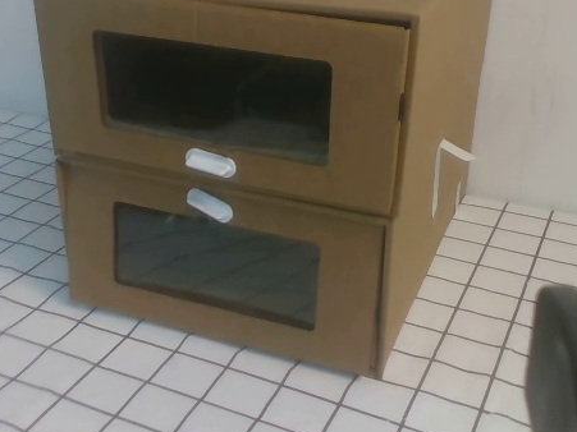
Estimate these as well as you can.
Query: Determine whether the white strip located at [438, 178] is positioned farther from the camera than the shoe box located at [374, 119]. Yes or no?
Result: yes
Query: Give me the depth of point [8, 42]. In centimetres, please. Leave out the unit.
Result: 103.1
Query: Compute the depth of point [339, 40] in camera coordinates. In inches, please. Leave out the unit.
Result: 18.6
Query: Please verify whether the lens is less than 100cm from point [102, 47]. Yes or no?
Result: yes
